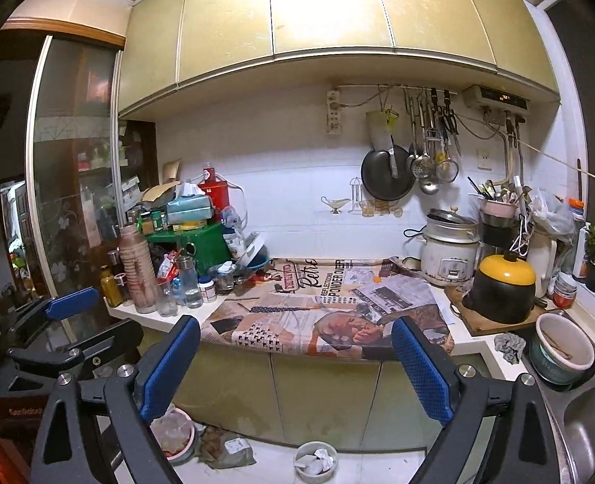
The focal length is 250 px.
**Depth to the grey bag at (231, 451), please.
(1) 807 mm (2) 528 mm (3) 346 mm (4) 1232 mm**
1

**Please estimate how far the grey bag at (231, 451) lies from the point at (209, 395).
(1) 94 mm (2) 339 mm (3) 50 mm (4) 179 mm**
2

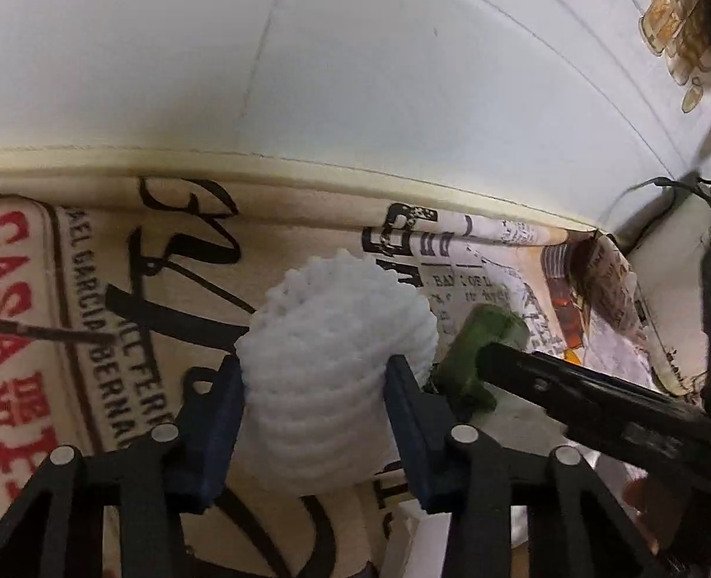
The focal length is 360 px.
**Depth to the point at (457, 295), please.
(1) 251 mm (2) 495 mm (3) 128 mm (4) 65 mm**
1

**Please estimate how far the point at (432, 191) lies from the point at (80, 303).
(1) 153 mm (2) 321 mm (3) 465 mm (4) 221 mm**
4

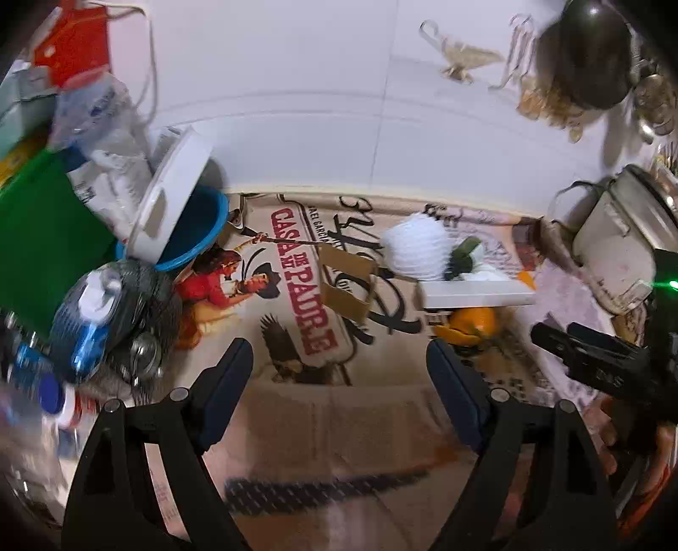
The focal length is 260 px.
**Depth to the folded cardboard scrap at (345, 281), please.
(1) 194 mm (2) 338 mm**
2

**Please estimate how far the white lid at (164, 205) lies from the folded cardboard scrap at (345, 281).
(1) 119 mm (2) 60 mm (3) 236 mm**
3

